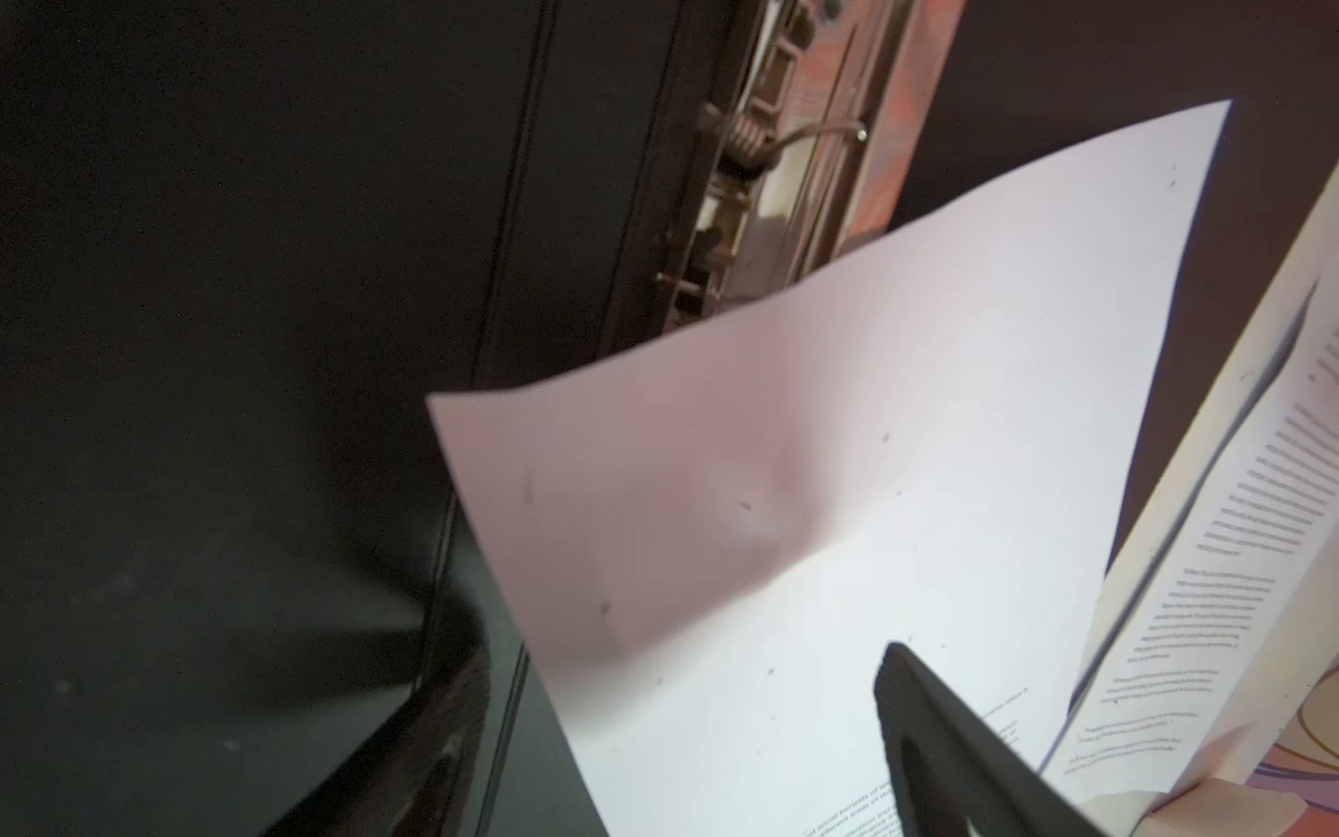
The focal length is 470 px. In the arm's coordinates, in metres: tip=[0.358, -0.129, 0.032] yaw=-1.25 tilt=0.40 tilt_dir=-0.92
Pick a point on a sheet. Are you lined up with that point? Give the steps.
Sheet: at (946, 379)
Going straight down, the gripper lands at: (638, 613)
Offset right in the picture ≈ 0.083 m
Offset up in the picture ≈ 0.046 m
Picture right, in the arm's axes = (cos(yaw), sin(yaw)) = (cos(-1.25), sin(-1.25)) = (0.315, -0.949)
Picture up, in the arm's axes = (-sin(yaw), cos(yaw)) = (0.949, 0.315)
Move = offset right · picture right + offset up · picture up = 0.083 · (0.315, -0.949) + 0.046 · (0.949, 0.315) = (0.070, -0.064) m
Goal = tip + move = (0.358, -0.129) + (0.070, -0.064) = (0.428, -0.193) m
Length of the move = √(0.070² + (-0.064)²) = 0.095 m
Lined up (within 0.02 m)? 0.095 ≥ 0.02, so no
